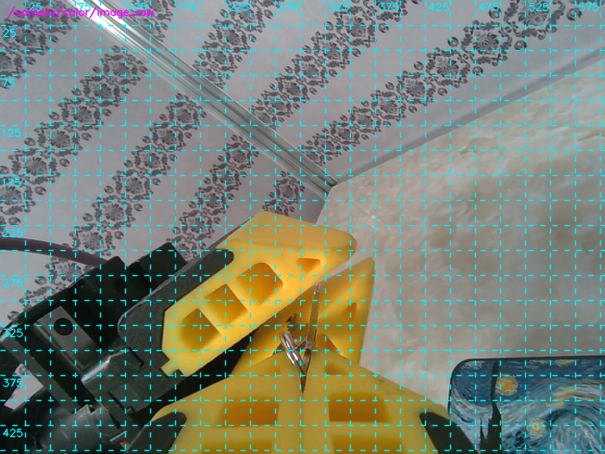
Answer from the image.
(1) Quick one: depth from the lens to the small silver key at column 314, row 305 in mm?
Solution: 110 mm
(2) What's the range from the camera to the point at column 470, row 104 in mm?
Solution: 563 mm
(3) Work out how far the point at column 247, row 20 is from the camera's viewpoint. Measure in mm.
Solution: 598 mm
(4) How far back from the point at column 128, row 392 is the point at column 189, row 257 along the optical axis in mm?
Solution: 597 mm
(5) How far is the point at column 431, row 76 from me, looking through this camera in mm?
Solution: 554 mm
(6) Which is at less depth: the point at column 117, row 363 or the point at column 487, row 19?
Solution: the point at column 117, row 363
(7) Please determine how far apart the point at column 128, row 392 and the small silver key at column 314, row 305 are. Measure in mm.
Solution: 60 mm
